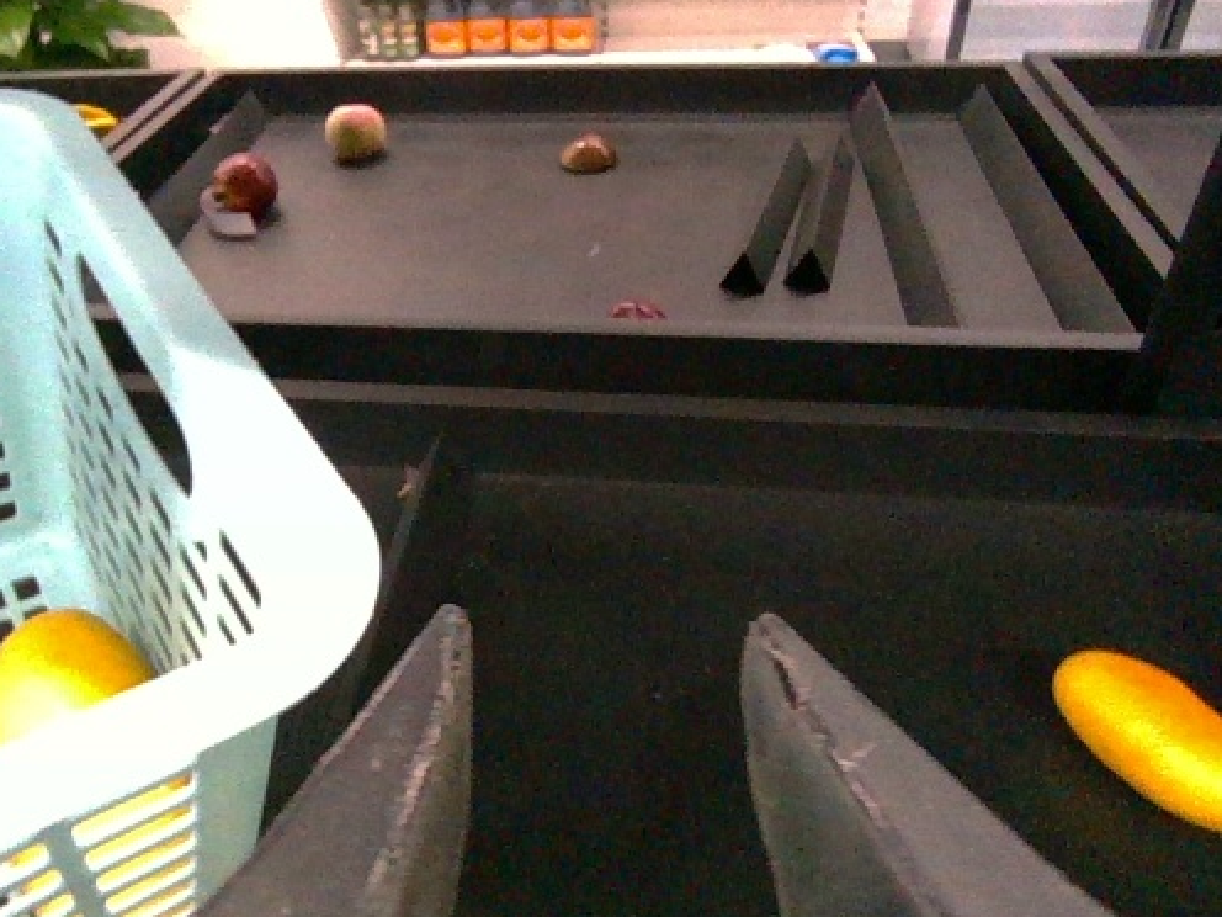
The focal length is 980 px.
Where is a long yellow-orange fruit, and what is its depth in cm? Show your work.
Position in the image: (1171, 740)
Opposite edges: (1134, 789), (1207, 702)
Apparent size = sqrt((1207 - 1134)^2 + (789 - 702)^2) = 114 px
Actual size ≈ 6.3 cm
Depth = focal length * actual size / apparent size = 980 * 6.3 / 114 = 54.2 cm
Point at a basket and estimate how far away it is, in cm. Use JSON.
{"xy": [264, 501], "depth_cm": 20.8}
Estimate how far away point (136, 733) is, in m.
0.161
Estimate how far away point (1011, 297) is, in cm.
96.7
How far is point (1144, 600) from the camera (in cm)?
66.9
